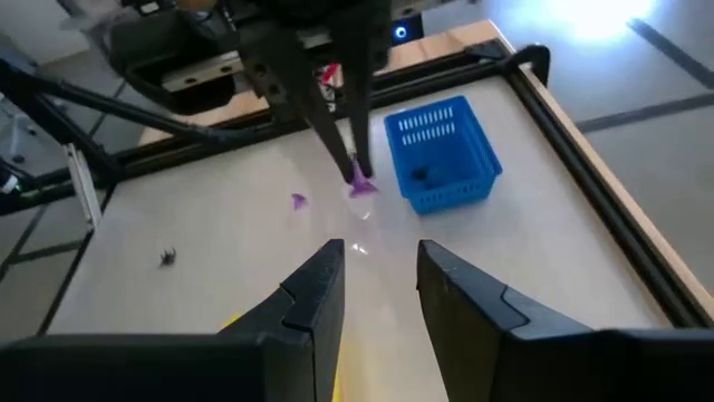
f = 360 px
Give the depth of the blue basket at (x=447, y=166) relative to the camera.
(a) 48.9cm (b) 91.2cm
a
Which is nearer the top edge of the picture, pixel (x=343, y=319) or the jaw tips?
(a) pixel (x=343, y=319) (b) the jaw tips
b
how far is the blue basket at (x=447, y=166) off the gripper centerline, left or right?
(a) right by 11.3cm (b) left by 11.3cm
a
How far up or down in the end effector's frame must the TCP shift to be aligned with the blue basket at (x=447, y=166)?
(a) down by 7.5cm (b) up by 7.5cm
a
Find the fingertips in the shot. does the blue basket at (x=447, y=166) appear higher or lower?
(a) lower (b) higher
b
